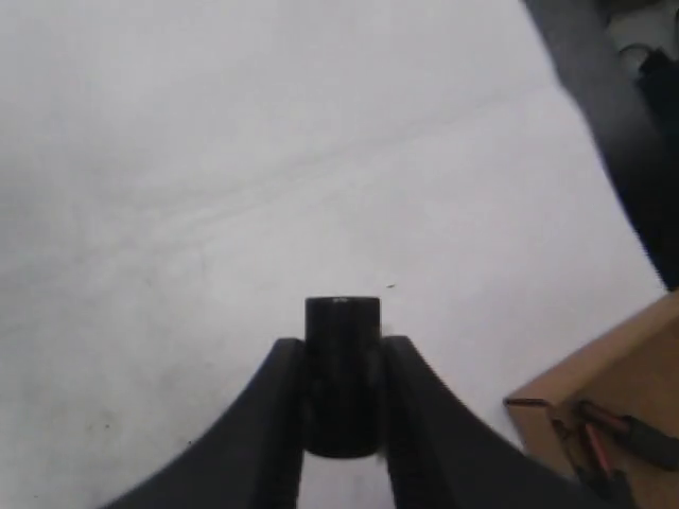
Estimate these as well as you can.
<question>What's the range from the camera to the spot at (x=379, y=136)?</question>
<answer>0.372 m</answer>
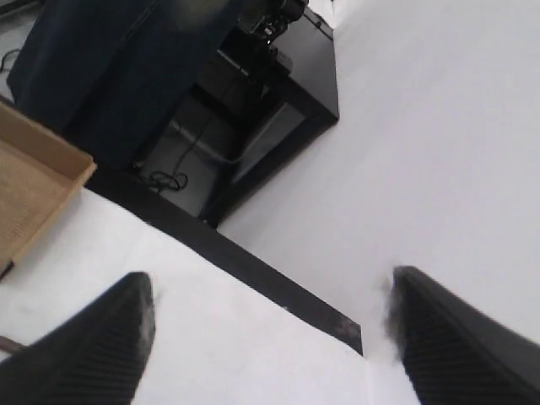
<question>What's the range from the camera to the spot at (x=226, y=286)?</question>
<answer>0.529 m</answer>
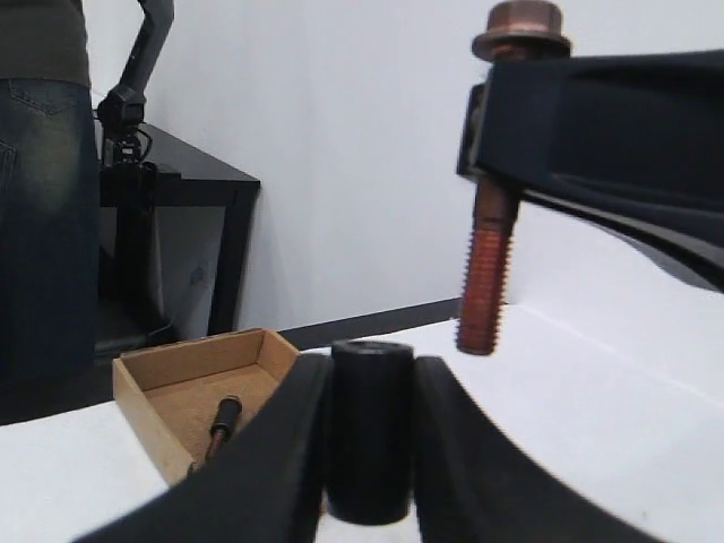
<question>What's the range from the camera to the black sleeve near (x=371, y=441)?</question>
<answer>0.109 m</answer>
